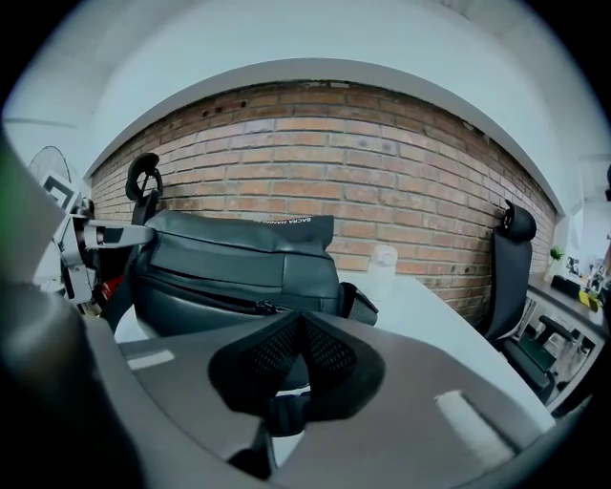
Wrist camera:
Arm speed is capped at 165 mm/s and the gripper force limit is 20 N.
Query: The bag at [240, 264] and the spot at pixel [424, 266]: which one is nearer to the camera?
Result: The bag at [240, 264].
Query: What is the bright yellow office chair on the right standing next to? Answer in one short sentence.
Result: The office chair on the right is black, not bright yellow, and it stands next to a desk.
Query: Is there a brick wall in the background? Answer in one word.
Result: Yes
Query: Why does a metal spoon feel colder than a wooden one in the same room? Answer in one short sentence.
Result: Metal conducts heat away from your hand faster than wood does.
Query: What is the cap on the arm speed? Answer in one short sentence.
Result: The arm speed is capped at 165 mm/s.
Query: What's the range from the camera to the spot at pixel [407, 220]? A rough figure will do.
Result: 43 cm.
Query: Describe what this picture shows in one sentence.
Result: A wide-angle view from a gripper shows a dark bag lying on a white table in front of a brick wall, with an office chair and a desk off to the right.
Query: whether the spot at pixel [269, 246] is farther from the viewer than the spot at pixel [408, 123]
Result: No.
